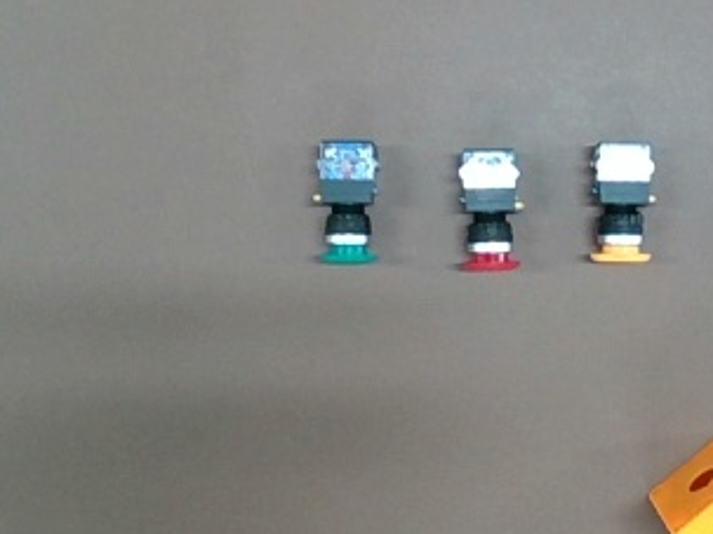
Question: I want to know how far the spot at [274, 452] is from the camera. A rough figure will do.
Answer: Estimated at 0.63 m.

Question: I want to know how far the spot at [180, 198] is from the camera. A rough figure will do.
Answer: Estimated at 0.62 m.

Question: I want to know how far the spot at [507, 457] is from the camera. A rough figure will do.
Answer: Estimated at 0.61 m.

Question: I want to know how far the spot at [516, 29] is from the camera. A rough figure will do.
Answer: Estimated at 0.58 m.

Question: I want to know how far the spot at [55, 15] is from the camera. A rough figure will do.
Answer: Estimated at 0.62 m.

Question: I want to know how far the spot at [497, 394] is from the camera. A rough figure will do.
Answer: Estimated at 0.61 m.

